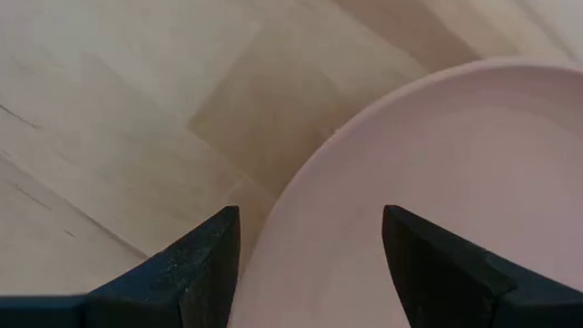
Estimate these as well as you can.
Query: Which is more close to camera, the spot at pixel <174, 75> or the spot at pixel <453, 311>? Tell me briefly.
Result: The spot at pixel <453, 311>, by the look of it.
Query: How long would a straight line from the spot at pixel <354, 300> to the spot at pixel <87, 268> be? Roughly is fine. Tell me briefly.
Result: Roughly 0.10 metres.
Query: Work out how far the spot at pixel <548, 168> is from the camera's viewpoint. Roughly is fine. Tell me briefly.
Result: Looks like 0.15 metres.
Query: Estimate depth: the spot at pixel <242, 20>. Roughly is fine. Answer in a sentence.
Result: I'd estimate 0.13 metres.
Query: For this image, determine the depth of the spot at pixel <87, 268>. Roughly is fine. Answer in a sentence.
Result: Its depth is about 0.13 metres.
